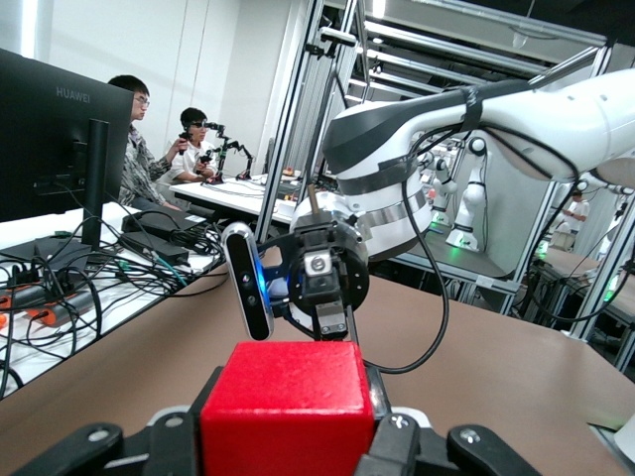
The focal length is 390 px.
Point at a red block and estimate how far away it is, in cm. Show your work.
Position in the image: (288, 411)
Edges: (203, 409), (371, 409)
Apparent size = 371 - 203 = 168 px
Actual size ≈ 5.2 cm
Distance from the camera = focal length * actual size / apparent size = 390 * 5.2 / 168 = 12.1 cm
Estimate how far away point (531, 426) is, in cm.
71.9
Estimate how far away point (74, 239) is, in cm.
100.9
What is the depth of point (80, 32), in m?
2.422
